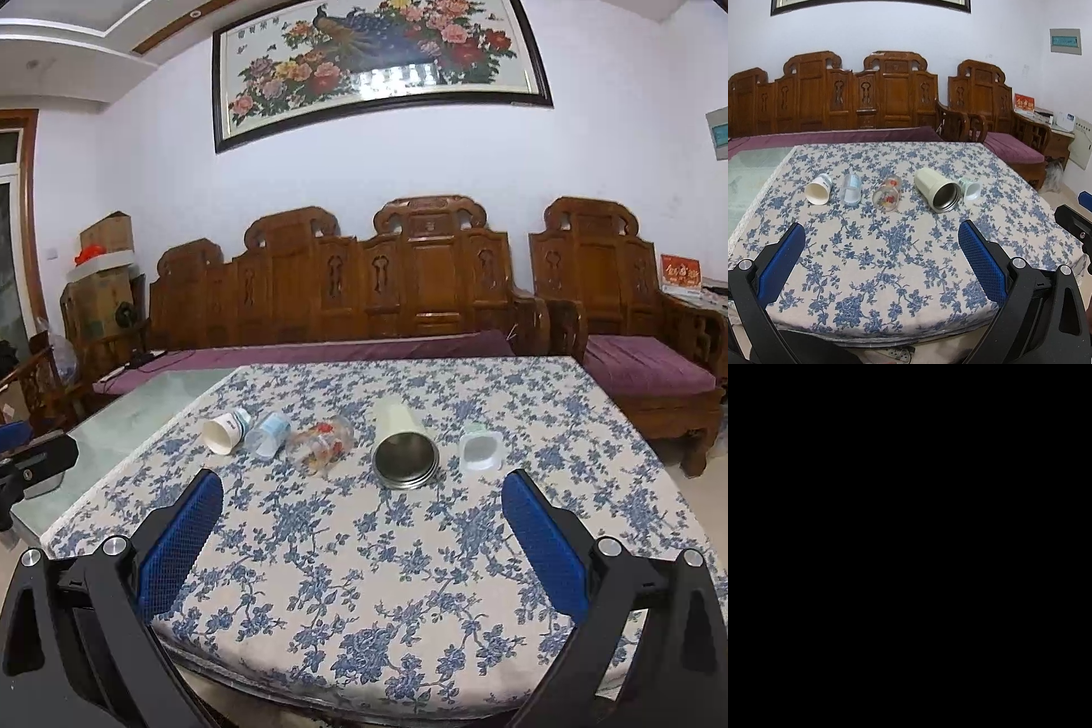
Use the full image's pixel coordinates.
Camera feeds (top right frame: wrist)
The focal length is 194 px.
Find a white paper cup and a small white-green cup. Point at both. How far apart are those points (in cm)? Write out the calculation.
White paper cup: at (819, 189), depth ≈ 50.2 cm
Small white-green cup: at (970, 187), depth ≈ 51.8 cm
Gap across the image ≈ 42.6 cm
Depth gap = 51.8 - 50.2 = 1.6 cm
Total distance = √(gap across the image² + depth gap²) = √(42.6² + 1.6²) = 42.6 cm
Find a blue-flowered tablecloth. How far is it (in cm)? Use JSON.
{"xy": [882, 248], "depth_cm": 39.0}
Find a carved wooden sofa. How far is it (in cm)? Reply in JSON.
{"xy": [857, 107], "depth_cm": 149.4}
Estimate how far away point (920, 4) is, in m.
1.188
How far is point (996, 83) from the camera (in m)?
1.459
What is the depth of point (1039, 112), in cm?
145.7
